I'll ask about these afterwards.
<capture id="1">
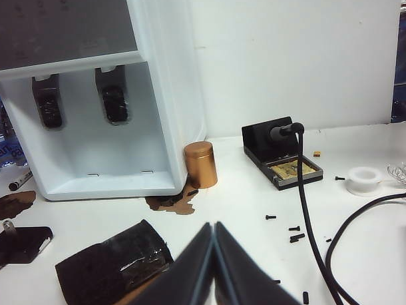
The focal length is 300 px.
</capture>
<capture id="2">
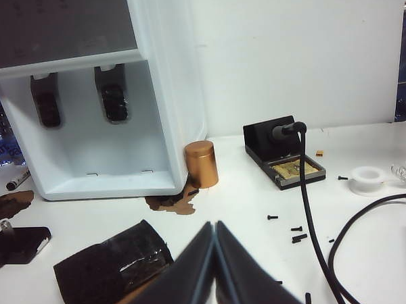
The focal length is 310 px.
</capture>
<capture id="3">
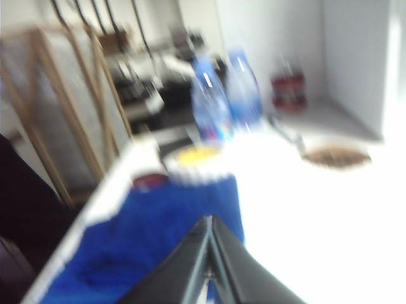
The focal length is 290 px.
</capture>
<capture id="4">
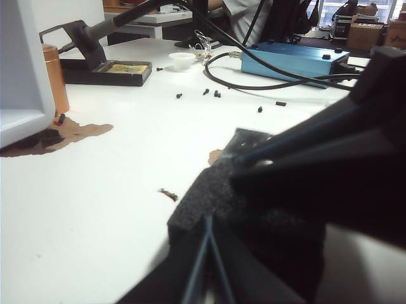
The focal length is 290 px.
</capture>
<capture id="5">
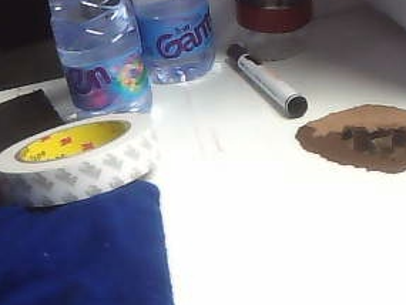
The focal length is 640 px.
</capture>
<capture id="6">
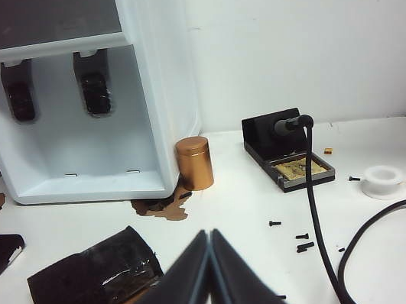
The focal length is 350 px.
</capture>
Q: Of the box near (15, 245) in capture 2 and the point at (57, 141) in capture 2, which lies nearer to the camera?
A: the box near (15, 245) in capture 2
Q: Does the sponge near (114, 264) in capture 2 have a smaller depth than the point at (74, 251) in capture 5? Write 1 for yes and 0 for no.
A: 1
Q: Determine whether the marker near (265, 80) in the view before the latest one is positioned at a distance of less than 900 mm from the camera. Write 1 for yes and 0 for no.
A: 1
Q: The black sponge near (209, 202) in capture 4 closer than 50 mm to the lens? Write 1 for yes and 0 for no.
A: 0
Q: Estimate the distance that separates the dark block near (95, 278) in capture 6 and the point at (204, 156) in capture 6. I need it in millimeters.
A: ~218 mm
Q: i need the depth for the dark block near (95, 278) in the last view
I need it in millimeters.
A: ~292 mm
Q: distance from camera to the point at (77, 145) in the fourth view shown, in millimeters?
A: ~242 mm
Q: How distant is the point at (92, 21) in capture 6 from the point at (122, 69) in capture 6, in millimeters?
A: ~72 mm
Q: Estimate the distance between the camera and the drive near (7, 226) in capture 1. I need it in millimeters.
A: ~407 mm
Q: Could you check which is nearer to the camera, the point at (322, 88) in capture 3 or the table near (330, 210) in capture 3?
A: the table near (330, 210) in capture 3
